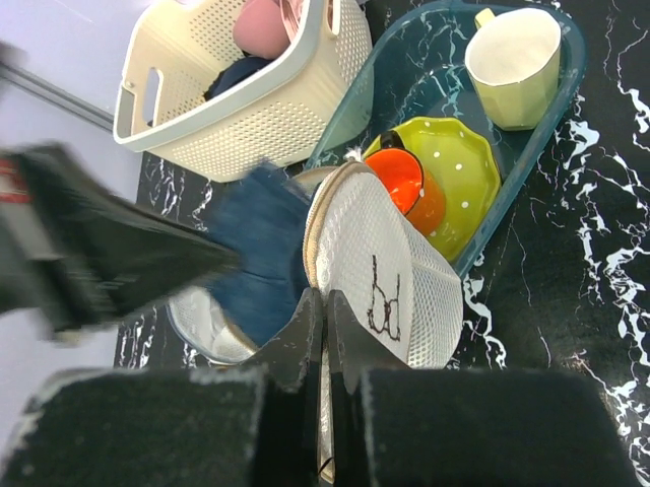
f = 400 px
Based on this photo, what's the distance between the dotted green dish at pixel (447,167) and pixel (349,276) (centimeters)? approx 36.1 cm
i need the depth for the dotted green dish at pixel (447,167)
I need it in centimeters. It's roughly 47.9 cm from the lens.
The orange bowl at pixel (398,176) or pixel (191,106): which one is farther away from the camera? Pixel (191,106) lies farther out.
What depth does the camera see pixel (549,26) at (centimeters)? Roughly 35.8 cm from the viewpoint.
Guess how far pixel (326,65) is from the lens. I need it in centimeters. I'd say 47.2 cm.
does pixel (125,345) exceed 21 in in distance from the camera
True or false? True.
